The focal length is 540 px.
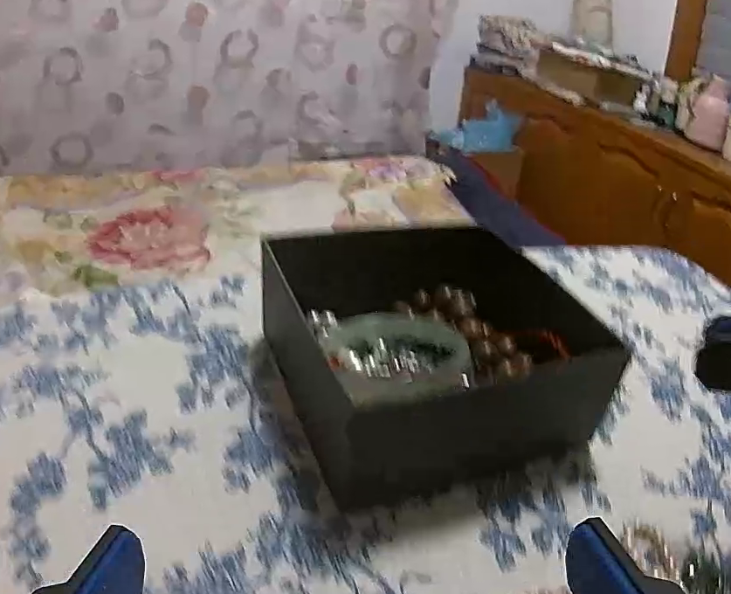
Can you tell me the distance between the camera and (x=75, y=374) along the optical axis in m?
0.243

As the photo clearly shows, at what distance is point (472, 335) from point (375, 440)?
10.2 centimetres

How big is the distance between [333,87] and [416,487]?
2056 millimetres

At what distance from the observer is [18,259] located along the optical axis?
0.876 m

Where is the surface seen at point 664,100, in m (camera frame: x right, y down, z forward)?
(1.068, -0.752, 1.642)

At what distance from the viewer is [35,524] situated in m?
0.165

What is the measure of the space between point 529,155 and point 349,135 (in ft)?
2.391

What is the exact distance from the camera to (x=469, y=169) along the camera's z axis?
1464 millimetres

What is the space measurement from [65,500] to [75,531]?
1.7 centimetres

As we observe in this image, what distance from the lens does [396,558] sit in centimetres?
17.6

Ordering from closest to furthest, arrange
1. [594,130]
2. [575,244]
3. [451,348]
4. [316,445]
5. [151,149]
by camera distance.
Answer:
1. [316,445]
2. [451,348]
3. [594,130]
4. [575,244]
5. [151,149]

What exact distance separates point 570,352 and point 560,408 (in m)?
0.046

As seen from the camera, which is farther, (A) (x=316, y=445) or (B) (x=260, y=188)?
(B) (x=260, y=188)

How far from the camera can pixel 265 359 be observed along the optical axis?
0.269 metres

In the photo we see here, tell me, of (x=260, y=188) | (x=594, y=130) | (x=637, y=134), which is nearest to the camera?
(x=260, y=188)

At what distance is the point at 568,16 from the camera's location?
7.088 ft

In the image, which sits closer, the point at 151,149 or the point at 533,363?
the point at 533,363

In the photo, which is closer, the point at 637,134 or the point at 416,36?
the point at 637,134

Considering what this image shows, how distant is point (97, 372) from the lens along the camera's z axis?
0.246m

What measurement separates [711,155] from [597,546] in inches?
67.76

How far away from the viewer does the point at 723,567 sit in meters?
0.174

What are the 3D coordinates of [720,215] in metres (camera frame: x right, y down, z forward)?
(0.954, -0.257, 1.214)

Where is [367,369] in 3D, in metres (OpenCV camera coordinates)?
(0.001, 0.033, 0.240)
